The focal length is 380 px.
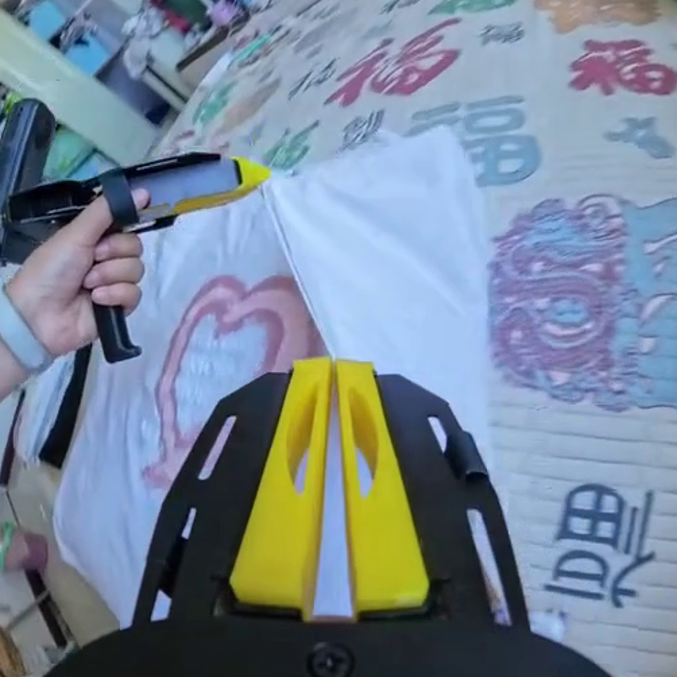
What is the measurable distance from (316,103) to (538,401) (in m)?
0.522

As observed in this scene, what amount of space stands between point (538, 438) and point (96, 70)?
10.144 feet

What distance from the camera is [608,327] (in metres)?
0.205

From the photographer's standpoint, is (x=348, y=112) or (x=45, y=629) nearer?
(x=348, y=112)

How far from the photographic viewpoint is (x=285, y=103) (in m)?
0.586

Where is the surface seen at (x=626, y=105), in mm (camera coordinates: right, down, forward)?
(263, -219, 254)

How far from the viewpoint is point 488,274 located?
263 millimetres

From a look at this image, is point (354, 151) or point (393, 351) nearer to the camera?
point (393, 351)

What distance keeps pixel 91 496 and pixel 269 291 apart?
40.5 cm

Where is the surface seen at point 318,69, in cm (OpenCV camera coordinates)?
(-3.3, -48.2, 58.9)

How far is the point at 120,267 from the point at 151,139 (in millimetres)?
2725

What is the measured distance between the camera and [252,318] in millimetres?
381

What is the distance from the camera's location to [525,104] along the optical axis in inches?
12.26

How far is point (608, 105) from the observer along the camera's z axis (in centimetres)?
26.3

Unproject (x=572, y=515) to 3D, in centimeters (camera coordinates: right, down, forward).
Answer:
(13.3, 9.7, 17.5)

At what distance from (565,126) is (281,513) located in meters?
0.377

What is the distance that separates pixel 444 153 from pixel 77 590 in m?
1.971

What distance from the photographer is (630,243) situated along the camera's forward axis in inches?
8.45

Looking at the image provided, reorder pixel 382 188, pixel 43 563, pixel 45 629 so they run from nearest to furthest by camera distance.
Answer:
1. pixel 382 188
2. pixel 45 629
3. pixel 43 563

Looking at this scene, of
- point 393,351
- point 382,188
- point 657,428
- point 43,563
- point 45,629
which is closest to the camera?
point 657,428

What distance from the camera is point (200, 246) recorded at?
0.517 m

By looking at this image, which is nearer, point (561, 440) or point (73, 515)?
point (561, 440)

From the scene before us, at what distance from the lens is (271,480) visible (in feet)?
0.248
